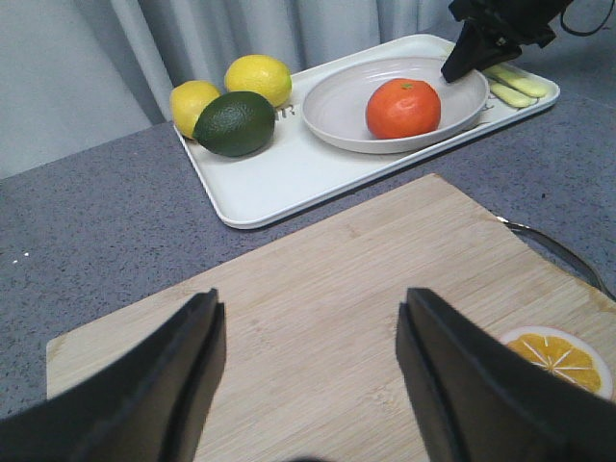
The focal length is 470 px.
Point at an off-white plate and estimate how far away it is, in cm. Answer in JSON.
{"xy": [334, 105], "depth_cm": 56.7}
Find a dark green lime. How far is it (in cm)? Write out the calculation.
Position in the image: (234, 125)
Opposite edges: (205, 107), (269, 139)
Size in the image = sqrt((269 - 205)**2 + (139 - 107)**2) = 72 px
Real size ~ 7.1 cm
Distance = focal length * real size / size in the image = 470 * 7.1 / 72 = 46.3 cm
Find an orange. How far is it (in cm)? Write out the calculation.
Position in the image: (402, 110)
Opposite edges: (366, 108), (440, 108)
Size in the image = 440 - 366 = 74 px
Real size ~ 6.8 cm
Distance = focal length * real size / size in the image = 470 * 6.8 / 74 = 43.2 cm
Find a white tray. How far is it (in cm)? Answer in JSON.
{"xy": [257, 190], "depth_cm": 45.3}
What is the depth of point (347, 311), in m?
0.31
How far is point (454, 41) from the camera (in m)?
0.67
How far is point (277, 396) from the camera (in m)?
0.27
